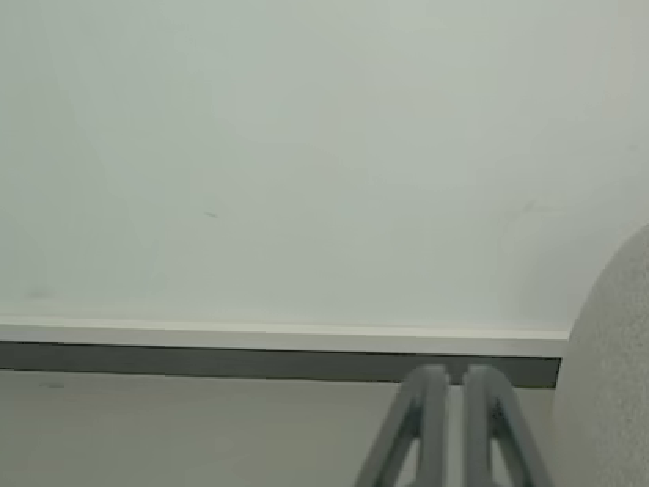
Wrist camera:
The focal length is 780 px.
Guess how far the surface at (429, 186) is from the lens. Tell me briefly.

From the viewpoint of this photo, the surface at (429, 186) is 72.3 centimetres away.

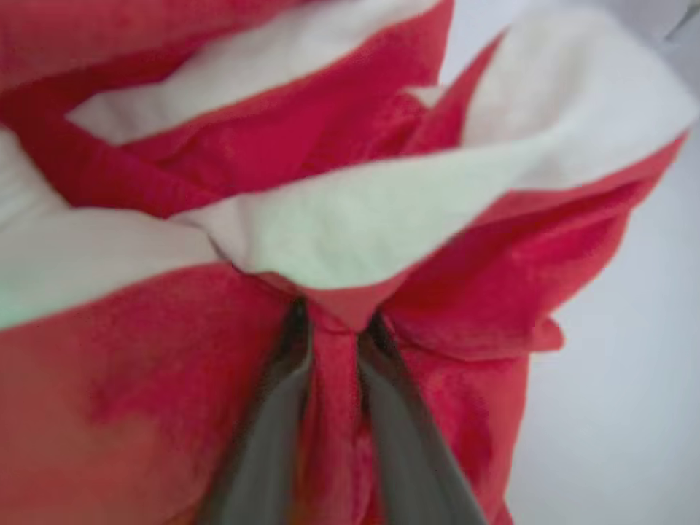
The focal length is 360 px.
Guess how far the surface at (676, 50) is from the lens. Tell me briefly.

From the viewpoint of this photo, the surface at (676, 50) is 20.1 centimetres away.

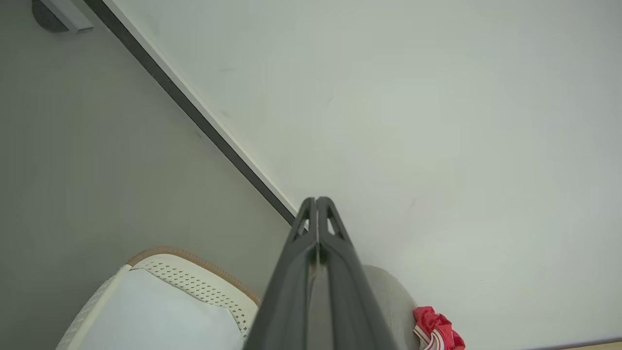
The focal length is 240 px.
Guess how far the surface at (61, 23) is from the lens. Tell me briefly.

From the viewpoint of this photo, the surface at (61, 23) is 44.1 centimetres away.

